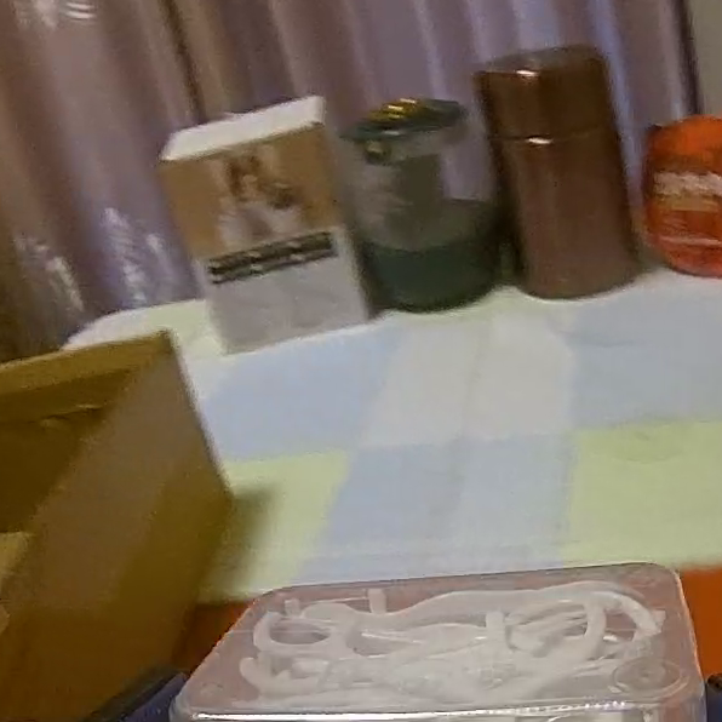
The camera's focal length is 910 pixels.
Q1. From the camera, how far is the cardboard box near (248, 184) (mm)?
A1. 691

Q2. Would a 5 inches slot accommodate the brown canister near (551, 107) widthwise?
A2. Yes.

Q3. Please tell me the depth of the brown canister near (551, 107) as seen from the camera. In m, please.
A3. 0.654

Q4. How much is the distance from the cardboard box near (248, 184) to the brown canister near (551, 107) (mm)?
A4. 247

